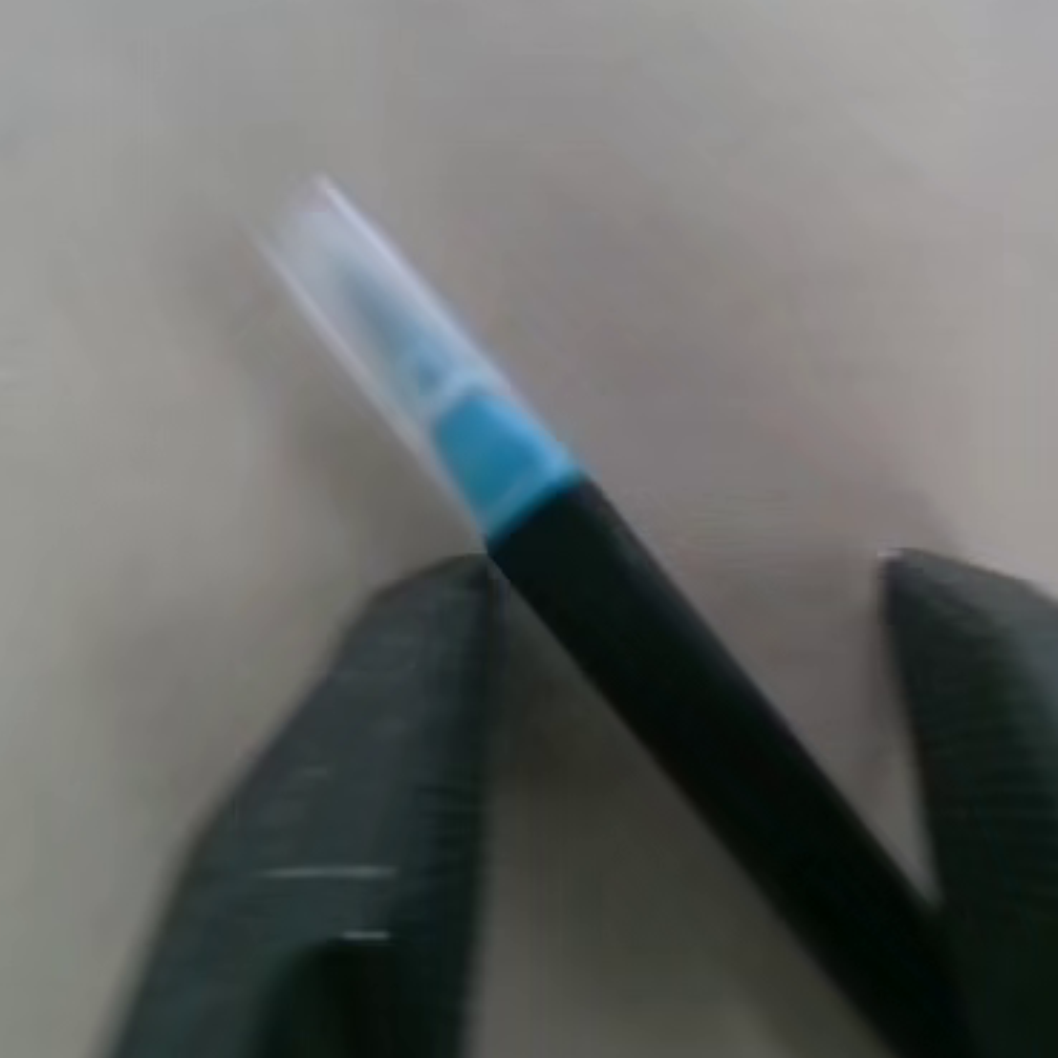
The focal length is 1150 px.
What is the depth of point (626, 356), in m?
0.103
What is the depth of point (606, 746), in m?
0.094
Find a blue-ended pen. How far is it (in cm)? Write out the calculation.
Pixel: (549, 526)
Endpoints: (294, 208), (962, 1047)
Apparent span = √((962 − 294)² + (1047 − 208)²) = 1072 px
Physical span ≈ 9.2 cm
Depth = focal length × physical span / apparent span = 1150 × 9.2 / 1072 = 9.9 cm
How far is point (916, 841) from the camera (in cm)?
9.6
